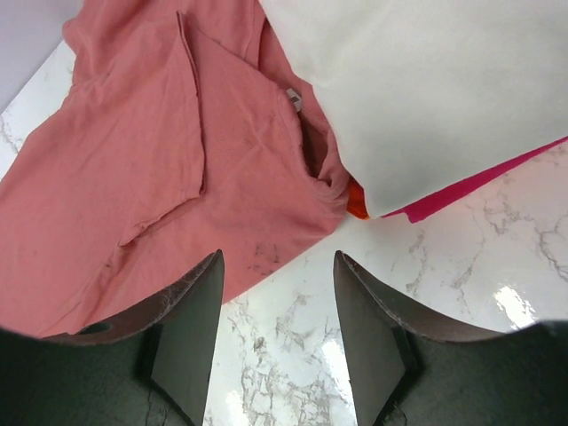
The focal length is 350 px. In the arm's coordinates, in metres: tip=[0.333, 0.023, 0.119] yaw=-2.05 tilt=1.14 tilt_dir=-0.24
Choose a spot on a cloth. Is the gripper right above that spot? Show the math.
Cloth: at (166, 161)
Where the gripper would land: (350, 271)
Gap right in the image ~ -0.175 m
Gap up in the image ~ 0.110 m
Image right, in the arm's axes = (cos(yaw), sin(yaw)) = (cos(-2.05), sin(-2.05)) = (-0.461, -0.887)
Image up, in the arm's axes = (-sin(yaw), cos(yaw)) = (0.887, -0.461)
Move = gap right * image right + gap up * image up = -0.175 * (-0.461, -0.887) + 0.110 * (0.887, -0.461) = (0.178, 0.105) m
Target = tip + move = (0.333, 0.023) + (0.178, 0.105) = (0.511, 0.128) m
Length of the move = sqrt(0.178**2 + 0.105**2) = 0.207 m
Lined up (within 0.02 m)? 0.207 >= 0.02, so no
